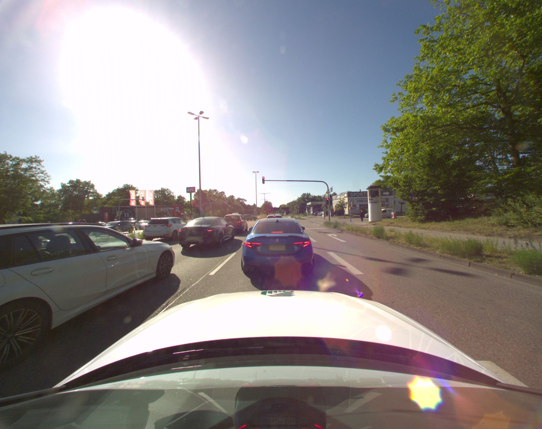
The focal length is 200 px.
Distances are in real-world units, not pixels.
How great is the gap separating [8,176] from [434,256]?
3247 cm

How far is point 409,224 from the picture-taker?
1537cm

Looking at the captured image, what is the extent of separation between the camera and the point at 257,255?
182 inches

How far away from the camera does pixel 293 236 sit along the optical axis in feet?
15.4

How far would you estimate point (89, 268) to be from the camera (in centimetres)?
294

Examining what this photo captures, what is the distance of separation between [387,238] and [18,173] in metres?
32.5

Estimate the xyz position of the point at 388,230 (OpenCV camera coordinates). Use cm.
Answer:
(744, 113, 1325)

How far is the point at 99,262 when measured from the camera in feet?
10.3

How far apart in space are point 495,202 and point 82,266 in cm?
1590

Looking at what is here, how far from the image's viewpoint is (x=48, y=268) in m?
2.49

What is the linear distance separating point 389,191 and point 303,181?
4039 cm

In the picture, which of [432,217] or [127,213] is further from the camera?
[127,213]

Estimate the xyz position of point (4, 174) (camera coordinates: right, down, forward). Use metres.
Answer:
(-24.97, -3.55, 18.75)

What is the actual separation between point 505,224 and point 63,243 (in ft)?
53.5

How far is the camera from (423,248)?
307 inches

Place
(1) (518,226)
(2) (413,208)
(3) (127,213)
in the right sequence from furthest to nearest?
(3) (127,213)
(2) (413,208)
(1) (518,226)

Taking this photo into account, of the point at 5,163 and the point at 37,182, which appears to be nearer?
the point at 5,163

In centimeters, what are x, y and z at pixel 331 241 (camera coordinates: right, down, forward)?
(314, 154, 1119)

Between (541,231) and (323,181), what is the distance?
17.9 metres

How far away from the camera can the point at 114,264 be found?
3.41 meters

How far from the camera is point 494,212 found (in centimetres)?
1065

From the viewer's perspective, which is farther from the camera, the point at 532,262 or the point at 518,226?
the point at 518,226

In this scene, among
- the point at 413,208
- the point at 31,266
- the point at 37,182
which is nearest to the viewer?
the point at 31,266
